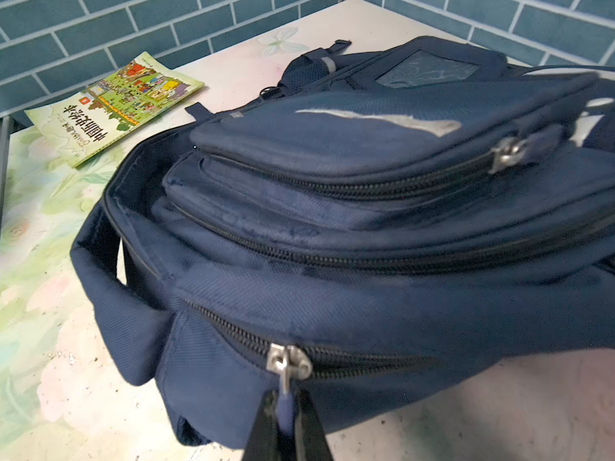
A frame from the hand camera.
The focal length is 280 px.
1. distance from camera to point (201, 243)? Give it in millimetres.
138 millimeters from the camera.
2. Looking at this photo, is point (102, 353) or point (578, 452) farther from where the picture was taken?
Point (102, 353) is the farther one.
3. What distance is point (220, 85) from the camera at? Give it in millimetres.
Estimated at 472 millimeters.
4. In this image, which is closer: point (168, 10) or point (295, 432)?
Point (295, 432), by the look of it.
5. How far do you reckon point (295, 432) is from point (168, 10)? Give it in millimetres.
My estimate is 674 millimeters.
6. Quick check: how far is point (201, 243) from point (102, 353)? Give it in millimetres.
They're about 174 millimeters apart.
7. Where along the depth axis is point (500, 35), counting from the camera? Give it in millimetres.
I'd estimate 484 millimeters.
